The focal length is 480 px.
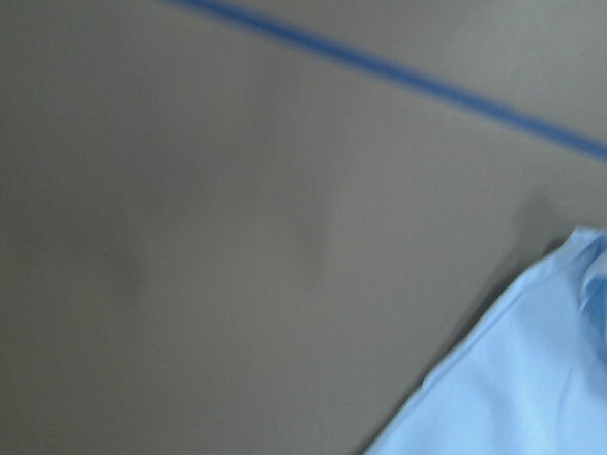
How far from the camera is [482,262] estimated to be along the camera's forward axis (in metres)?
0.228

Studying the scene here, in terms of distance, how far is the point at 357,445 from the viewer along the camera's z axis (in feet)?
0.741

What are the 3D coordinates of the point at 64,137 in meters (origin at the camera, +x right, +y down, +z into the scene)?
(-0.105, -0.040, 0.213)

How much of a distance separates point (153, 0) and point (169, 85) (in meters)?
0.037

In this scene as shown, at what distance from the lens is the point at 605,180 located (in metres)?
0.231

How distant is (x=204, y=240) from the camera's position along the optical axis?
21.8cm

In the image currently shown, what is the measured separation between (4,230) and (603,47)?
0.290 metres

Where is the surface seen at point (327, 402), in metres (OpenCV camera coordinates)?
(0.011, 0.082, 0.224)

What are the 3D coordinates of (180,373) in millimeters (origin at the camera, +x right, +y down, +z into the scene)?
(-56, 66, 219)

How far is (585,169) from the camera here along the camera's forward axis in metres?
0.230

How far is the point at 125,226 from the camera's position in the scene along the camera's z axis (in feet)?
0.708

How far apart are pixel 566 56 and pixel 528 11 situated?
28 mm

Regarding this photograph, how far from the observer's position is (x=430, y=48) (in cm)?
22.4

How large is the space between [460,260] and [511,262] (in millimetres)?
25

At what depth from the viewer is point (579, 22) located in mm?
229

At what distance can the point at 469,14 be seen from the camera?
0.738 ft

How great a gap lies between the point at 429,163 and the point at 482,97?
40 mm

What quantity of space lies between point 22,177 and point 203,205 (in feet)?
0.260
